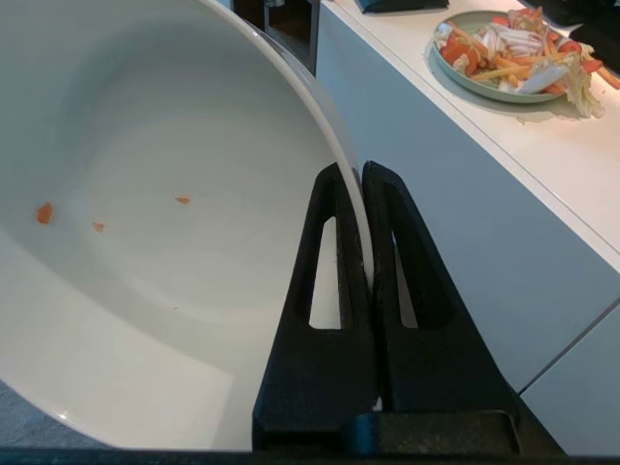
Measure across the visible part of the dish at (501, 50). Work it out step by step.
Physical size ≈ 24.1 cm
Endpoints: (432, 37), (609, 72)
Size in the image = √((609 − 432)² + (72 − 37)²) = 180 px
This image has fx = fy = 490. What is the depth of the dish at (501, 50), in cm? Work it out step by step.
Distance from the camera = focal length × physical size ÷ size in the image = 490 × 24.1 ÷ 180 = 65.6 cm
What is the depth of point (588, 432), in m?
0.59
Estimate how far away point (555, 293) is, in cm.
54.8
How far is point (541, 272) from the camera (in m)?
0.56
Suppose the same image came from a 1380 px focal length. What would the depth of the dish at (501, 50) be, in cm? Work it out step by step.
Distance from the camera = focal length × physical size ÷ size in the image = 1380 × 24.1 ÷ 180 = 184.8 cm
